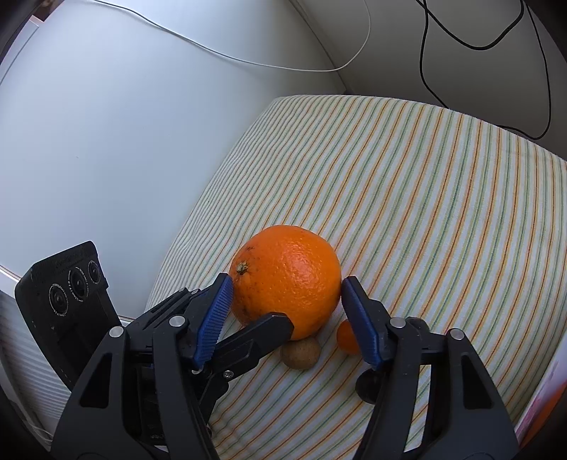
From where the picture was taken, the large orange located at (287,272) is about 0.104 m away.
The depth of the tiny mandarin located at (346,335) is 0.101 m.
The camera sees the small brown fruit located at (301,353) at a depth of 0.106 m.
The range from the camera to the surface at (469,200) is 0.094 m.
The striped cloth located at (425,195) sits 0.113 m from the camera.
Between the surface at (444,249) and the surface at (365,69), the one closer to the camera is the surface at (444,249).
